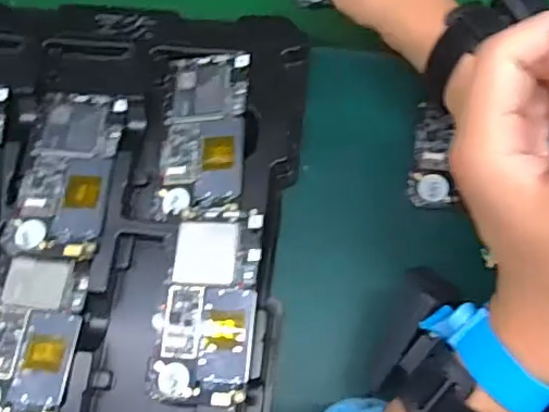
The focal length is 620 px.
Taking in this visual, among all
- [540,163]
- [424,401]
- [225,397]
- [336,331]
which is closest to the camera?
[540,163]

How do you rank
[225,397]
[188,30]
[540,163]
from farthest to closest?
[188,30]
[225,397]
[540,163]

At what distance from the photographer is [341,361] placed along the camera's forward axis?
41.1cm

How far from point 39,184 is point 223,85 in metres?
0.146

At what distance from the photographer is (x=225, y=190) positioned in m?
0.425

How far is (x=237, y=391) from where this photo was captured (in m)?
0.376

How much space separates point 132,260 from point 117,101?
120 mm

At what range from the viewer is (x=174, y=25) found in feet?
1.573

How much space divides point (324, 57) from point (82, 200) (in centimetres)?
20.5

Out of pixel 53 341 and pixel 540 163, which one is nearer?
pixel 540 163

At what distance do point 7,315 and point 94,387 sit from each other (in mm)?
77

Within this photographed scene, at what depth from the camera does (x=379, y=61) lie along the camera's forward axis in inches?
18.06

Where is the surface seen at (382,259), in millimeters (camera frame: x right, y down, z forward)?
(74, 37, 424)

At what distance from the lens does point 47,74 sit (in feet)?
1.574

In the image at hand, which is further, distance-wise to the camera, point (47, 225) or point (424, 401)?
point (47, 225)

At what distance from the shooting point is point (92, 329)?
0.414 meters

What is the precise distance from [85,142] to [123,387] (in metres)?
0.174

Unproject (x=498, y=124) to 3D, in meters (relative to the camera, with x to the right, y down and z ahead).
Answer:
(0.093, -0.034, 0.255)

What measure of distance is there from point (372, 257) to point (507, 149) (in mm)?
184

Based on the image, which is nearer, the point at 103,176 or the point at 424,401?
the point at 424,401

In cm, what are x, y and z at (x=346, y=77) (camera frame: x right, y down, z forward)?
(5.3, -9.5, 45.9)

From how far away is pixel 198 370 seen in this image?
383 millimetres

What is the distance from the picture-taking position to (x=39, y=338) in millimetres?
408
